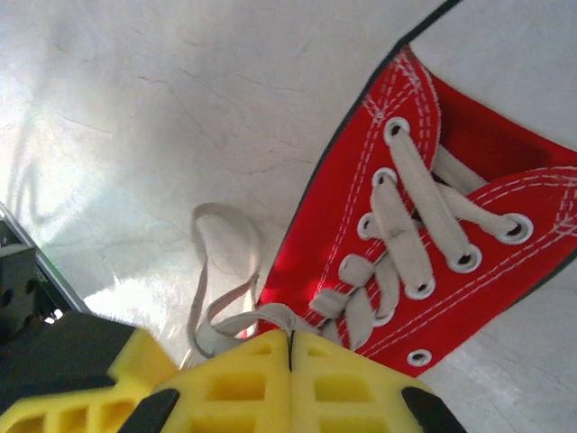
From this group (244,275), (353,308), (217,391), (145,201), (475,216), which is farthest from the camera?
(145,201)

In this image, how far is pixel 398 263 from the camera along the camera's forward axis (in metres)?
0.109

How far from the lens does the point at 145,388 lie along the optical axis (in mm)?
113

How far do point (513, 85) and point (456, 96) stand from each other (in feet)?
0.045

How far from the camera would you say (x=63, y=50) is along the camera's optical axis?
280mm

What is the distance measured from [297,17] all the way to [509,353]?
17.1 centimetres

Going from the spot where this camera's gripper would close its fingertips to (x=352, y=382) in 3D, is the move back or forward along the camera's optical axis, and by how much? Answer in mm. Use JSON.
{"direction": "back", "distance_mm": 21}

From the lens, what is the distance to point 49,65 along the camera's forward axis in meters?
0.296

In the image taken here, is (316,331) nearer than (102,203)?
Yes

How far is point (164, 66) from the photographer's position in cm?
21.9

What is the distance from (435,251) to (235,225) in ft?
0.417

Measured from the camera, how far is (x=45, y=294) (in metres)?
0.368

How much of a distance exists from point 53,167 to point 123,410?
286 millimetres

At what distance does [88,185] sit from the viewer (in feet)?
0.972

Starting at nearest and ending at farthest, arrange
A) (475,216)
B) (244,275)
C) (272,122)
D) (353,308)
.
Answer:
(475,216)
(353,308)
(272,122)
(244,275)

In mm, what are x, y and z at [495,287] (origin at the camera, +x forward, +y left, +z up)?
(106, -64, -21)

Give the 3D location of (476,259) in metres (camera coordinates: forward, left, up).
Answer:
(0.105, -0.057, -0.012)

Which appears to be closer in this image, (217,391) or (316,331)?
(217,391)

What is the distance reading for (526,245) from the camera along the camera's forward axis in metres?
0.098

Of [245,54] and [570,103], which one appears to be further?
[245,54]

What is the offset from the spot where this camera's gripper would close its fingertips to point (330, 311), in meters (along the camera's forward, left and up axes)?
(0.041, -0.016, 0.000)

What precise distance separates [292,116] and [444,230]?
99mm

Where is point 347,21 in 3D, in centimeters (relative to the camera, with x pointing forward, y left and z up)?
(15.1, -2.7, 8.5)

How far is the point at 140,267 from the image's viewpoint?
0.907 feet

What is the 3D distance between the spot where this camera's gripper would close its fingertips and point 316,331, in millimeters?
47

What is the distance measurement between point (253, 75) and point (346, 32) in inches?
2.09

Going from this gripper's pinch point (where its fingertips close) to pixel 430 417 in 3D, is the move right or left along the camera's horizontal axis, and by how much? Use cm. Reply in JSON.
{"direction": "right", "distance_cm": 2.2}
